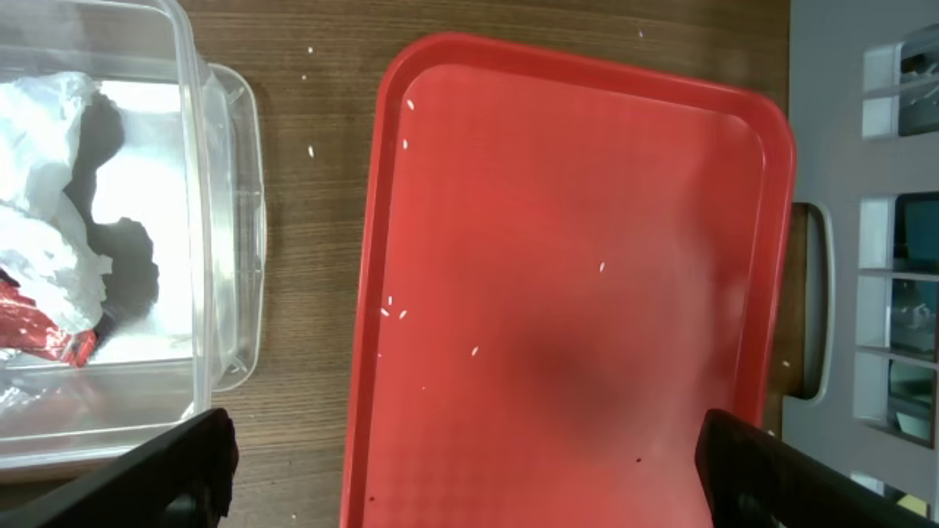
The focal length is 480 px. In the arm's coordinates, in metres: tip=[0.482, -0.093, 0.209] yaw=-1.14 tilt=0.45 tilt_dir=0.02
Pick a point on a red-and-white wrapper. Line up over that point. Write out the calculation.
Red-and-white wrapper: pixel (35, 330)
Going straight down, the gripper lands at: (402, 302)
Error right in the picture ≈ -0.194 m
Error up in the picture ≈ -0.011 m
Picture right, in the arm's axes = (cos(yaw), sin(yaw)) = (cos(-1.14), sin(-1.14)) = (0.418, -0.909)
Picture up, in the arm's axes = (-sin(yaw), cos(yaw)) = (0.909, 0.418)
Move = error right × picture right + error up × picture up = -0.194 × (0.418, -0.909) + (-0.011) × (0.909, 0.418) = (-0.091, 0.172) m
New position = tip + move = (0.482, -0.093) + (-0.091, 0.172) = (0.391, 0.079) m
Length of the move = √((-0.091)² + 0.172²) = 0.195 m
Lined up before the move (within 0.02 m)? 0.195 ≥ 0.02, so no
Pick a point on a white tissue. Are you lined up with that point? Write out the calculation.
White tissue: pixel (43, 191)
Going straight down, the gripper lands at: (402, 302)
Error right in the picture ≈ -0.177 m
Error up in the picture ≈ 0.062 m
Picture right, in the arm's axes = (cos(yaw), sin(yaw)) = (cos(-1.14), sin(-1.14)) = (0.418, -0.909)
Picture up, in the arm's axes = (-sin(yaw), cos(yaw)) = (0.909, 0.418)
Move = error right × picture right + error up × picture up = -0.177 × (0.418, -0.909) + 0.062 × (0.909, 0.418) = (-0.018, 0.187) m
New position = tip + move = (0.482, -0.093) + (-0.018, 0.187) = (0.464, 0.094) m
Length of the move = √((-0.018)² + 0.187²) = 0.188 m
Lined up (within 0.02 m)? 0.188 ≥ 0.02, so no
